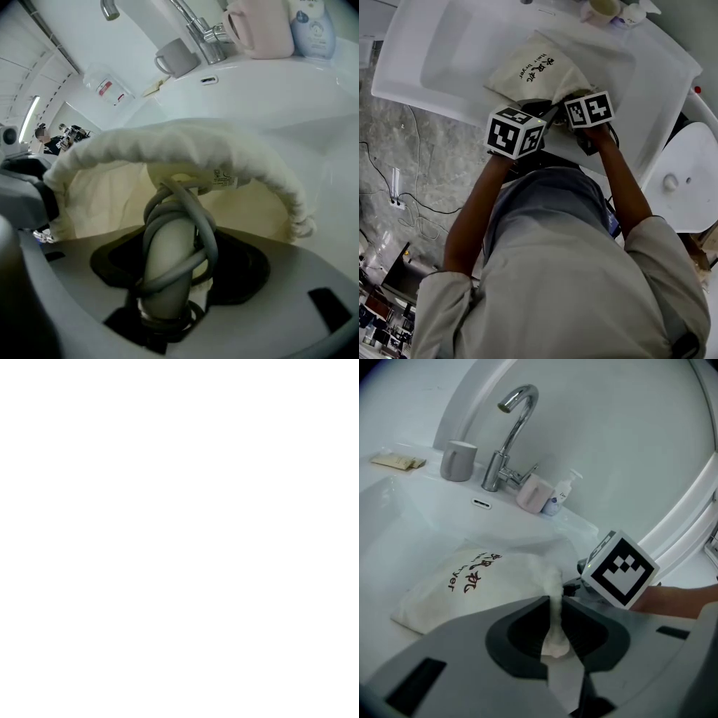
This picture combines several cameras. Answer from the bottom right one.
How far is the pink cup @ (x=535, y=494) from me, looking through this camera? Answer: 27.4 centimeters
Looking at the picture, what's the actual width of the pink cup @ (x=535, y=494)? Answer: 7.9 centimeters
